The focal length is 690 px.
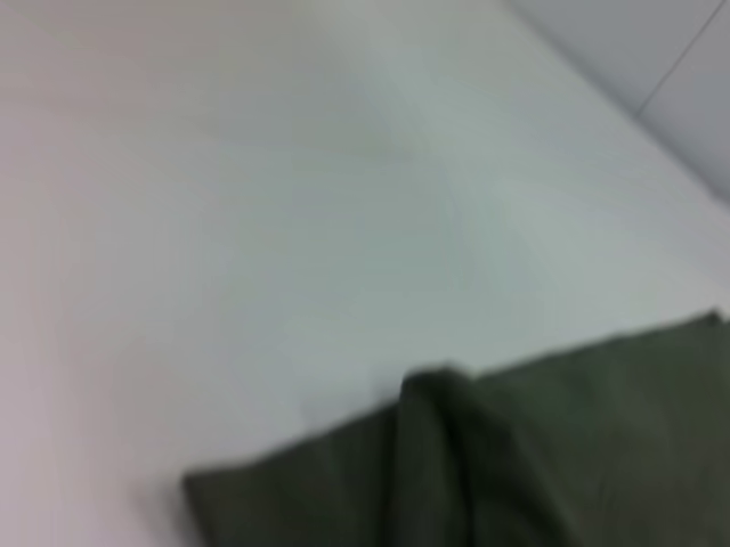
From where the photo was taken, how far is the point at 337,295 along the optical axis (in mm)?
395

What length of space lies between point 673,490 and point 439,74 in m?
0.568

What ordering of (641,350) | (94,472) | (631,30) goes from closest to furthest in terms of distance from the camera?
1. (94,472)
2. (641,350)
3. (631,30)

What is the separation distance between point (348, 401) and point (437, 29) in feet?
2.509

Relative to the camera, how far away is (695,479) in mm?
408

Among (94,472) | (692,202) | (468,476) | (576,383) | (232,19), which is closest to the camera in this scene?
(94,472)

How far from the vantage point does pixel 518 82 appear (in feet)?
3.185

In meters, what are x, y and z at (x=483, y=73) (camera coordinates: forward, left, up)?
(0.916, -0.164, 0.269)

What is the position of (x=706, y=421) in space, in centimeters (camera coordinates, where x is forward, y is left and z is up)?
(48.2, -23.9, -9.8)

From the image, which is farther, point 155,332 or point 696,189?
point 696,189

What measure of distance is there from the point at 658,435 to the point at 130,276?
327 millimetres

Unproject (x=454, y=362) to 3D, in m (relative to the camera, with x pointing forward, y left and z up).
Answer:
(0.399, -0.056, -0.049)

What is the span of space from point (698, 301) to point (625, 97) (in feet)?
1.758

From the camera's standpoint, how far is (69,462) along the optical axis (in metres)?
0.248

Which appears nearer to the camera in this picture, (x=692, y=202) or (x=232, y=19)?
(x=232, y=19)

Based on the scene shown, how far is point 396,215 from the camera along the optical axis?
50.2 centimetres

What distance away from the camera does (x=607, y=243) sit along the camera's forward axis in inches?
26.09

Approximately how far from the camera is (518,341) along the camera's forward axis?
0.450 meters

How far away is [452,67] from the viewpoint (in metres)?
0.865

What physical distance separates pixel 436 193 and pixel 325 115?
112mm

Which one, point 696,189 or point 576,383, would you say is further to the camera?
point 696,189

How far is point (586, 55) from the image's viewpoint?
3.730 ft

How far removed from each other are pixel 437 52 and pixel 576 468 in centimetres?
65.0
